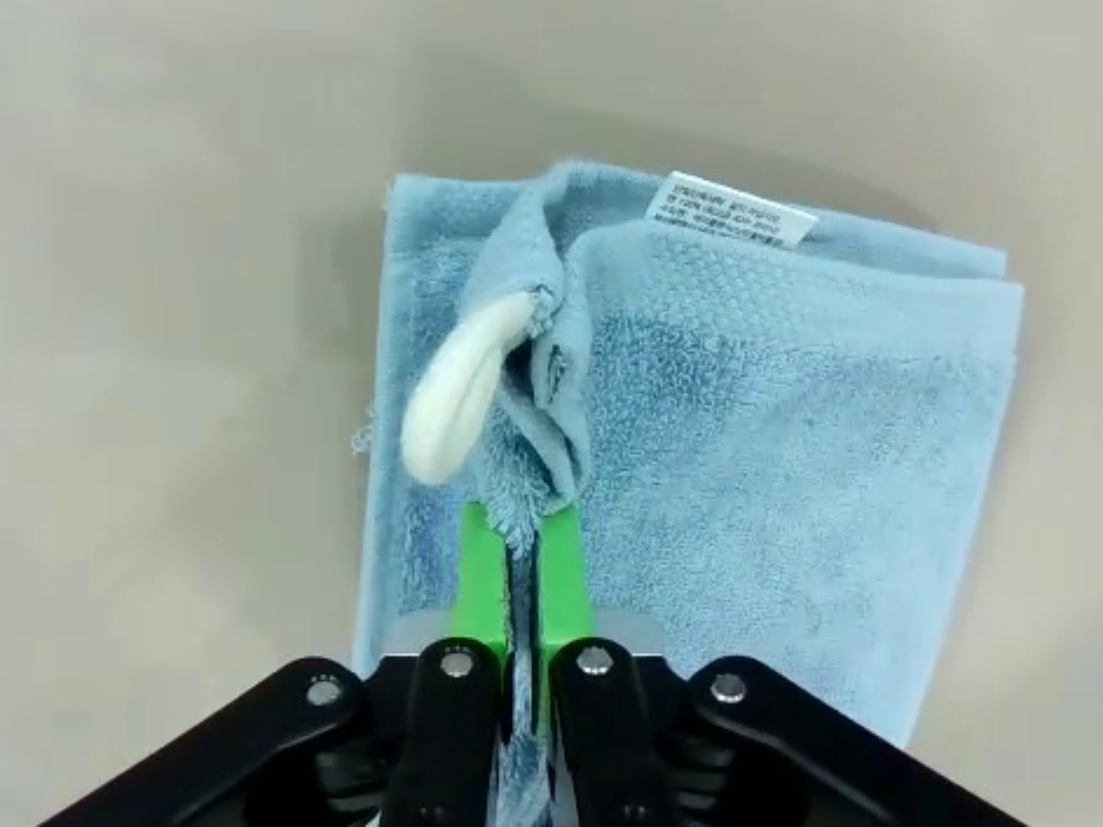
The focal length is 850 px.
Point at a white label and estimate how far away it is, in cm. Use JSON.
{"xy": [701, 204], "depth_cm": 17.8}
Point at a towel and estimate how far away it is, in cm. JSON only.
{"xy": [764, 420], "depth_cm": 18.6}
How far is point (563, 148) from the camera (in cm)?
20.5
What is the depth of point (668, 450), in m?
0.19
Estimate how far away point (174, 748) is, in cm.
8.6
